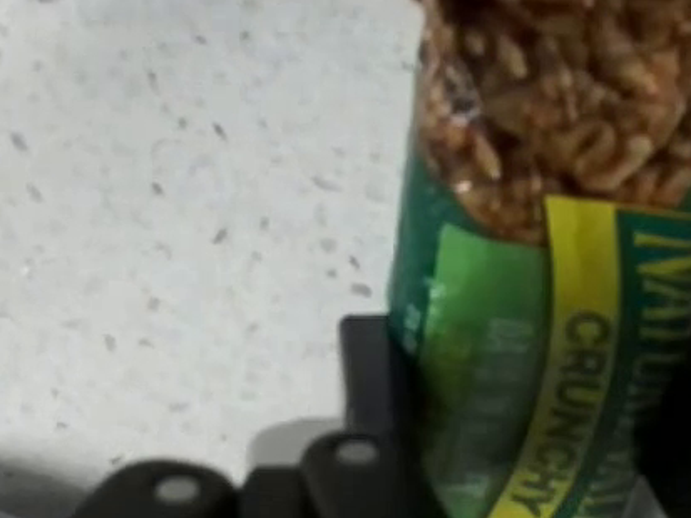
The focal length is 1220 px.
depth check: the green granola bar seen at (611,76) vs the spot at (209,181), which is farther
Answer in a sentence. In terms of distance to the camera, between the green granola bar seen at (611,76) and the spot at (209,181) the larger belongs to the spot at (209,181).
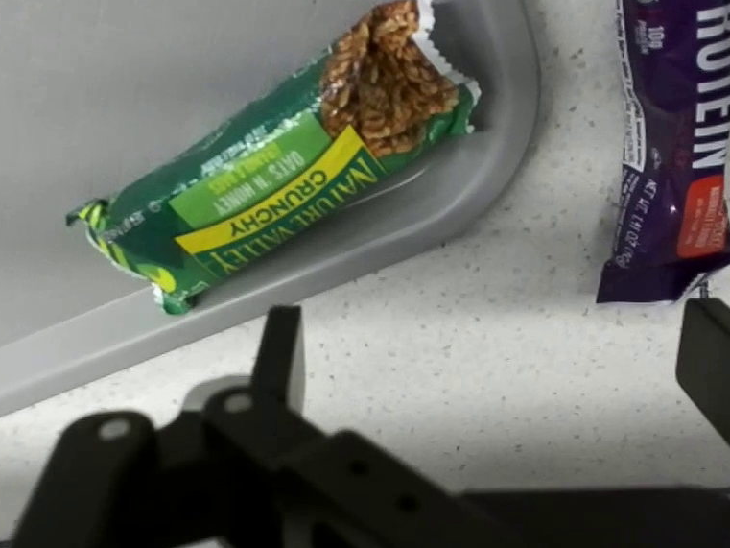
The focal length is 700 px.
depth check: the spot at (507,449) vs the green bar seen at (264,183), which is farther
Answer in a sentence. In terms of distance to the camera, between the spot at (507,449) and the green bar seen at (264,183) the larger belongs to the spot at (507,449).
